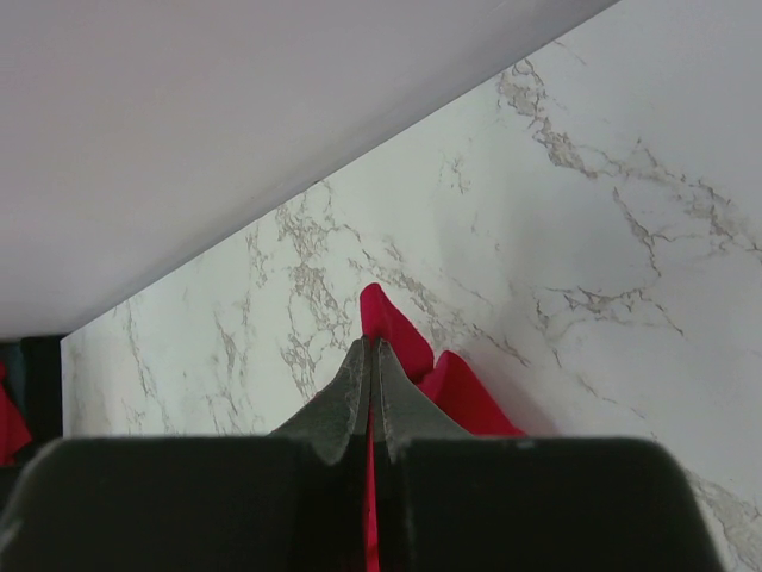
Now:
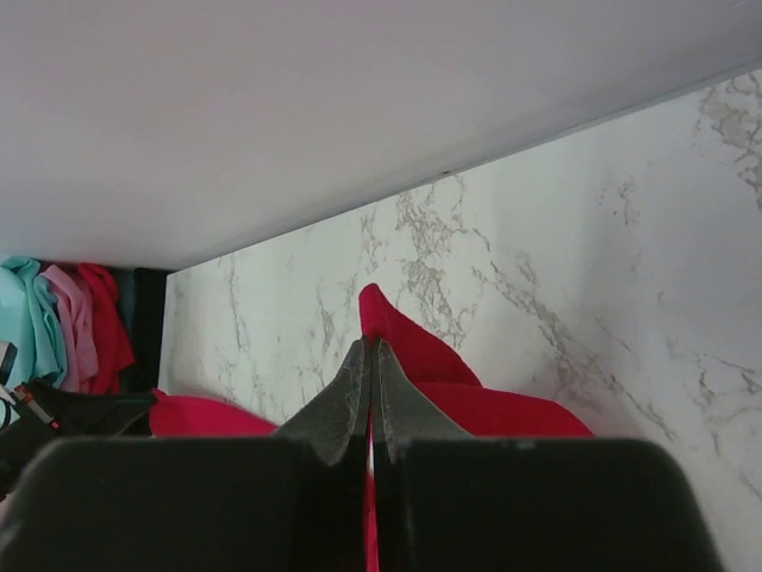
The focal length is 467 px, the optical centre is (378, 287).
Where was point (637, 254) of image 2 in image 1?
[474, 216]
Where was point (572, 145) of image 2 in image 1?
[410, 137]
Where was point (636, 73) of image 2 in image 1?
[445, 68]
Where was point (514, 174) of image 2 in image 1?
[370, 170]
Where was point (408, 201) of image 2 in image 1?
[285, 213]
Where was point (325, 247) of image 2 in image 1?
[217, 272]
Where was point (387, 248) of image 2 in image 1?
[273, 260]
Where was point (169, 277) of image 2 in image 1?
[63, 341]
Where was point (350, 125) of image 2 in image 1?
[213, 144]
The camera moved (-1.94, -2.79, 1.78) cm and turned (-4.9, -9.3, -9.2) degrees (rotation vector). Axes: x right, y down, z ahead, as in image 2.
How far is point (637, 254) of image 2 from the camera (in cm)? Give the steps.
Same point in image 1: (474, 216)
Lens distortion: small
With the camera's turn undone = (474, 216) rotated by (4.9, 9.3, 9.2) degrees = (573, 194)
Shift in x = 573 - 637 = -64 px
Pixels from centre = 573 - 378 = 195 px
Depth = (focal length · move right - pixels from centre · move ahead) / shift = (467 · (-1.94) - 195 · 1.78) / (-64) = (-905.98 - 347.1) / (-64) = -1253.08 / (-64) = 19.6 cm
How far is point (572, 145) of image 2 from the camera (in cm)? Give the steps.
Same point in image 1: (410, 137)
Lens distortion: small
With the camera's turn undone = (410, 137) rotated by (4.9, 9.3, 9.2) degrees = (518, 100)
Shift in x = 518 - 572 = -54 px
Pixels from centre = 518 - 378 = 140 px
Depth = (focal length · move right - pixels from centre · move ahead) / shift = (467 · (-1.94) - 140 · 1.78) / (-54) = (-905.98 - 249.2) / (-54) = -1155.18 / (-54) = 21.4 cm
